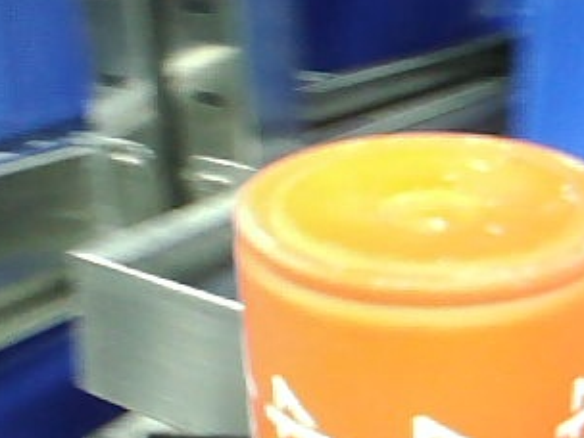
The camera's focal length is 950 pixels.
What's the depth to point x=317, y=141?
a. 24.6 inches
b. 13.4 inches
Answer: a
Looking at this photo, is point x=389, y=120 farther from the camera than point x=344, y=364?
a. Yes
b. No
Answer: a
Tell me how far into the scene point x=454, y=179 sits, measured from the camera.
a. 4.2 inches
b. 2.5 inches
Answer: a
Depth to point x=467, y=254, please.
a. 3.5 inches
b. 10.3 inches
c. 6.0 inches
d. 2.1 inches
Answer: a
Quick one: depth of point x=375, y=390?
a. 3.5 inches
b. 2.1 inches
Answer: a
